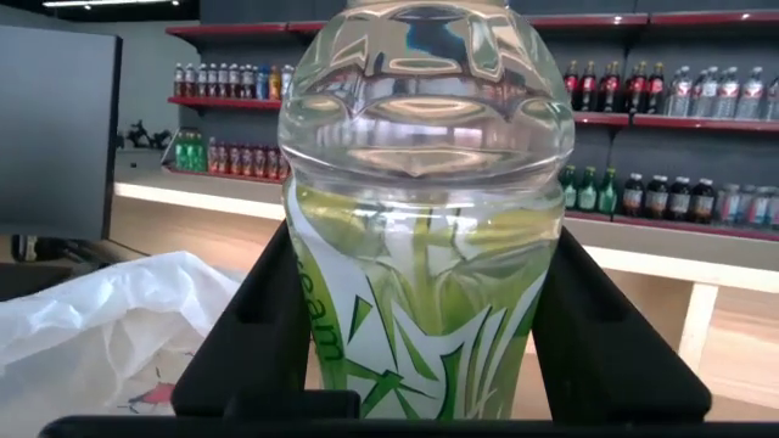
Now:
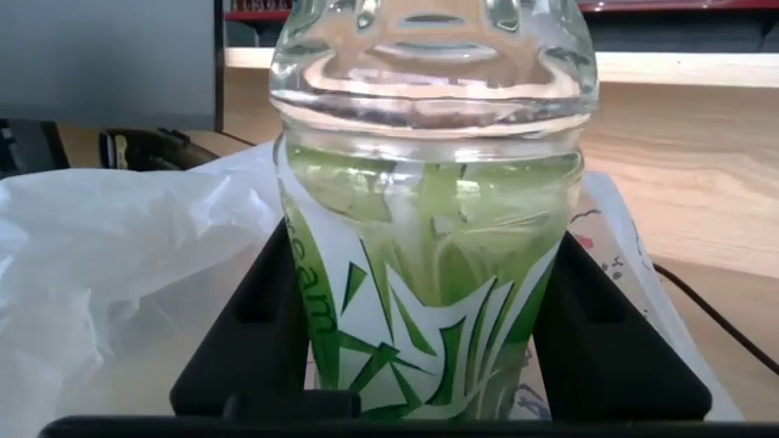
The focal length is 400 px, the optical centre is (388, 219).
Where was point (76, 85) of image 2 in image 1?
out of view
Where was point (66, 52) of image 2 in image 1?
out of view
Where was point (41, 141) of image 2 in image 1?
out of view
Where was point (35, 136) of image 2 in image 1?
out of view
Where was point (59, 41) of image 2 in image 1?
out of view
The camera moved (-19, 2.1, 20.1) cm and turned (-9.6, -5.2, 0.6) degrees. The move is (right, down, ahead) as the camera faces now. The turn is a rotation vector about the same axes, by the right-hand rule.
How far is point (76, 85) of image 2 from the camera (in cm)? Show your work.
Match in image 1: out of view, so can't triangulate
Estimated depth ~ 44.6 cm
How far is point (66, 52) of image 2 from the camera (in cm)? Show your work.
Match in image 1: out of view, so can't triangulate
Estimated depth ~ 44.0 cm
